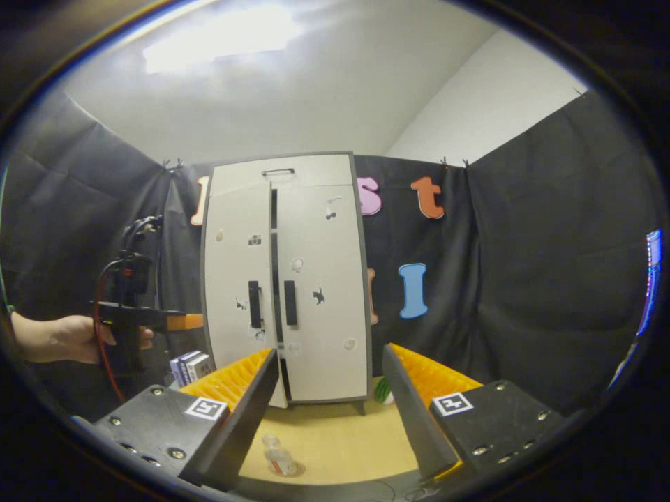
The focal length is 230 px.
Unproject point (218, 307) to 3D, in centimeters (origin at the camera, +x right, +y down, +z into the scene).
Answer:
(-35.0, 19.1, 59.0)

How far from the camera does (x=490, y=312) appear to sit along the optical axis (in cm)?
97.0

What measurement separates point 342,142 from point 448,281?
2308mm

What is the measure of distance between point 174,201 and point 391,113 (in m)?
2.295

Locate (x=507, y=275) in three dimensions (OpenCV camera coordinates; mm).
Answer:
(892, 132, 896)

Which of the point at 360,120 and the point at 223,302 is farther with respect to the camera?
the point at 360,120

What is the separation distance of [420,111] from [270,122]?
1.619 metres

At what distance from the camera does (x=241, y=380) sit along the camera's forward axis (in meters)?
0.100

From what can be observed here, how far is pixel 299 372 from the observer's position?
0.600 m

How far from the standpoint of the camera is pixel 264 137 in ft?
7.273

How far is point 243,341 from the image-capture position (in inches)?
22.48

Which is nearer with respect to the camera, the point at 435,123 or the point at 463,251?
the point at 463,251

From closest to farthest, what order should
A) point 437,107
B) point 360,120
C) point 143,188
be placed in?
point 143,188 → point 437,107 → point 360,120

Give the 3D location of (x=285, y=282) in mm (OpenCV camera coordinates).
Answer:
(-142, 102, 629)

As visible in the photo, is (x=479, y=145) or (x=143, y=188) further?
(x=479, y=145)

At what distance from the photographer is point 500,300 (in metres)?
0.923

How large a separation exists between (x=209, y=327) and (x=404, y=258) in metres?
0.913

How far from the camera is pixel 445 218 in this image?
3.713 feet

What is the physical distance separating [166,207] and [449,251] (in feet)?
5.037

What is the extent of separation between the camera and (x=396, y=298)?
1045 mm

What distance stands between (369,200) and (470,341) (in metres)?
1.086

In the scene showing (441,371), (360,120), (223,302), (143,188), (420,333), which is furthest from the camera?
(360,120)

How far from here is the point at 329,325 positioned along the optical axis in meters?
0.636
